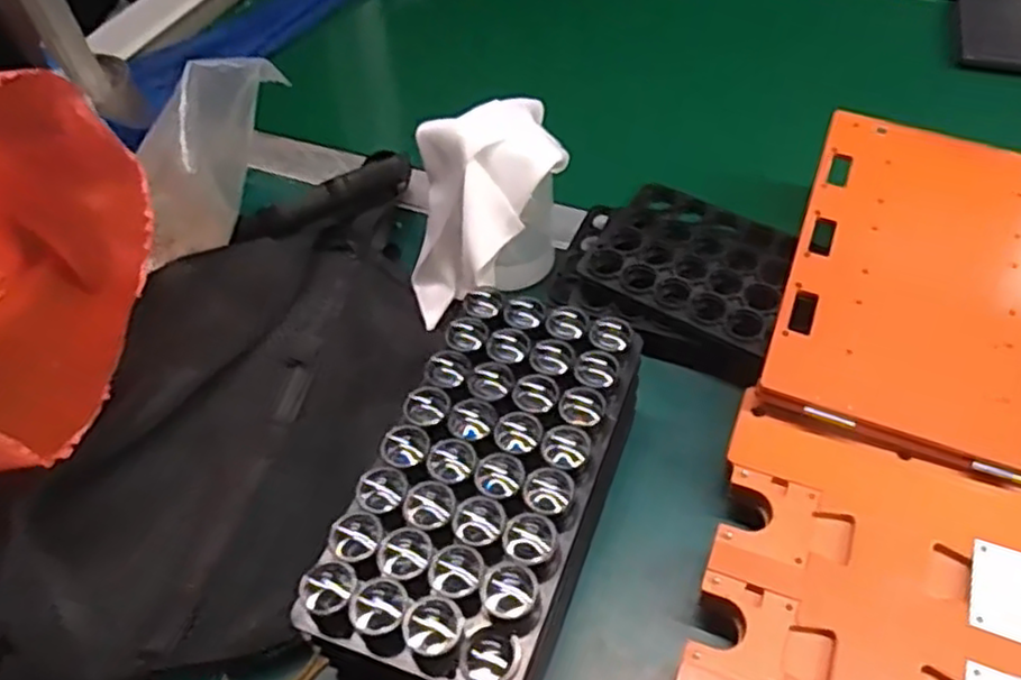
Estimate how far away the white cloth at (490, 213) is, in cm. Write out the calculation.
Endpoints: (439, 118), (433, 328)
Actual span ≈ 13.1 cm
Apparent span = √((439 - 433)² + (328 - 118)²) = 210 px
Focal length ≈ 780 px
Depth = focal length · actual span / apparent span = 780 · 13.1 / 210 = 48.7 cm
